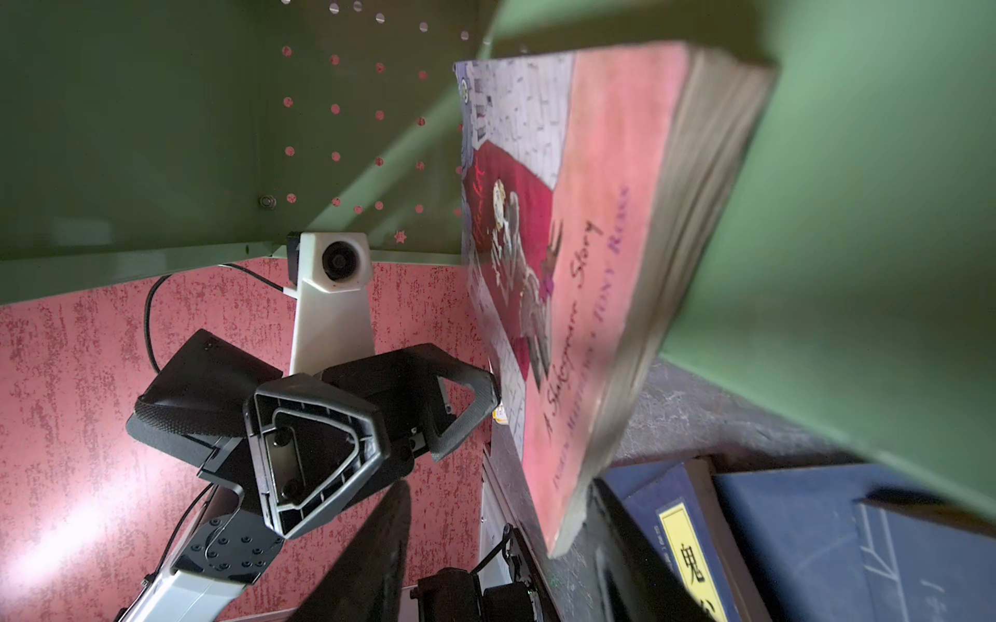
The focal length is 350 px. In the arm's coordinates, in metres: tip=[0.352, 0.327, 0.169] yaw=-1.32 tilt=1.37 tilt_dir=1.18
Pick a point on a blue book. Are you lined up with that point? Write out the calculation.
Blue book: at (790, 508)
Spot straight below the gripper: (870, 469)
Offset right in the picture: about -0.029 m
Offset up in the picture: about -0.022 m
Picture right, in the arm's axes = (cos(yaw), sin(yaw)) = (cos(-1.32), sin(-1.32)) = (0.248, -0.969)
Picture up, in the arm's axes = (-sin(yaw), cos(yaw)) = (0.969, 0.248)
Move = offset right * picture right + offset up * picture up = -0.029 * (0.248, -0.969) + (-0.022) * (0.969, 0.248) = (-0.029, 0.023) m
Target = tip + move = (0.352, 0.327) + (-0.029, 0.023) = (0.323, 0.350) m
Length of the move = sqrt((-0.029)^2 + 0.023^2) = 0.037 m
Lined up (within 0.02 m)? 0.037 >= 0.02, so no
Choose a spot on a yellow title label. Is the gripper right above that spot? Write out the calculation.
Yellow title label: at (690, 560)
Spot straight below the gripper: (870, 469)
Offset right in the picture: about -0.074 m
Offset up in the picture: about -0.060 m
Picture right, in the arm's axes = (cos(yaw), sin(yaw)) = (cos(-1.32), sin(-1.32)) = (0.248, -0.969)
Picture up, in the arm's axes = (-sin(yaw), cos(yaw)) = (0.969, 0.248)
Move = offset right * picture right + offset up * picture up = -0.074 * (0.248, -0.969) + (-0.060) * (0.969, 0.248) = (-0.076, 0.057) m
Target = tip + move = (0.352, 0.327) + (-0.076, 0.057) = (0.276, 0.384) m
Length of the move = sqrt((-0.076)^2 + 0.057^2) = 0.095 m
Lined up (within 0.02 m)? 0.095 >= 0.02, so no
